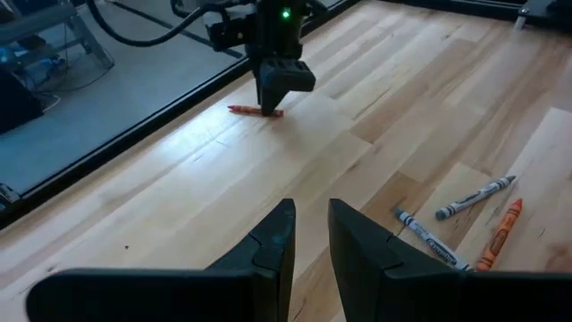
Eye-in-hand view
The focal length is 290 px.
If the gripper closed right now aiming at the orange crayon near x=492, y=251, on which side of the orange crayon near x=492, y=251, from the camera's view, would the gripper close, left or right?
a) right
b) left

b

The orange crayon near x=492, y=251 would end up on which side, right or left, if the picture were turned through 180°?
a) right
b) left

b

